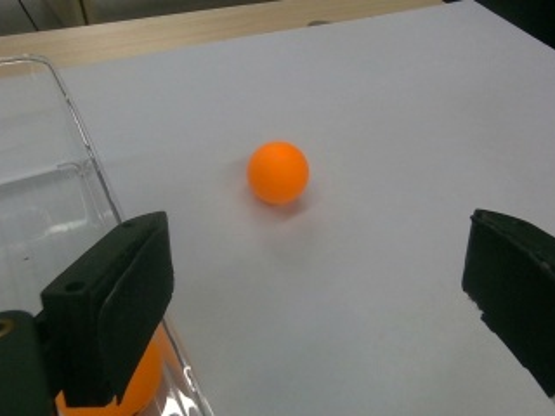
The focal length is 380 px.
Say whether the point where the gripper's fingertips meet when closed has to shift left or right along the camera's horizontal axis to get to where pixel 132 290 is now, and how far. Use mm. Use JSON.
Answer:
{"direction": "left", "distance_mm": 40}

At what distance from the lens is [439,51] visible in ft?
1.395

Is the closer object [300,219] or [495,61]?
[300,219]

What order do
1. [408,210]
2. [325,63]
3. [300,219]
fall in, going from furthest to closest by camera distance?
1. [325,63]
2. [408,210]
3. [300,219]

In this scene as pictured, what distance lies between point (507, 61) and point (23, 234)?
1.664ft

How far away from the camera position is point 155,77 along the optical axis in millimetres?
313

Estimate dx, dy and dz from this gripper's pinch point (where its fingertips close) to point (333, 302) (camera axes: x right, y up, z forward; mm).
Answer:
(21, -47, 101)

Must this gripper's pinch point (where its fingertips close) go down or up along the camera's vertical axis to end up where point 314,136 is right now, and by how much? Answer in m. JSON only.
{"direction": "up", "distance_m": 0.064}

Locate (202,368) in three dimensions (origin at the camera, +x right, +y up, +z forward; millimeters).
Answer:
(-36, -77, 181)

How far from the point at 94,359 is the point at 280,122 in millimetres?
260

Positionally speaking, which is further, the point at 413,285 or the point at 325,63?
the point at 325,63

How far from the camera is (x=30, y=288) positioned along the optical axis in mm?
191

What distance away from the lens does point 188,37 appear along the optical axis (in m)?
0.399

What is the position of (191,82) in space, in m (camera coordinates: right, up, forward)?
(-0.072, 0.106, 0.316)

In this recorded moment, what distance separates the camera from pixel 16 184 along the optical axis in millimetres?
227

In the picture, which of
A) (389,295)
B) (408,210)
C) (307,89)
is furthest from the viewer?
(307,89)

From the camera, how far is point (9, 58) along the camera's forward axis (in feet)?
1.035

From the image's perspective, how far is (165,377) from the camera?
0.175 meters

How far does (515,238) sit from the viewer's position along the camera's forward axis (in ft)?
0.230

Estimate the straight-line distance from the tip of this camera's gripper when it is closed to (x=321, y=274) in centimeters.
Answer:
11.6

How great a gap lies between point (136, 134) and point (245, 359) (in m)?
0.175

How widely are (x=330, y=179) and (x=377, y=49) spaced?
0.212 m

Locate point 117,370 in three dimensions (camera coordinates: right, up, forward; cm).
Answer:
(-3.0, -3.0, 6.9)

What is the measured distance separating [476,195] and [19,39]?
429 mm

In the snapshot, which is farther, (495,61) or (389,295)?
(495,61)

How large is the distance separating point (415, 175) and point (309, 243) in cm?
11.2

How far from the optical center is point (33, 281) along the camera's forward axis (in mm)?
193
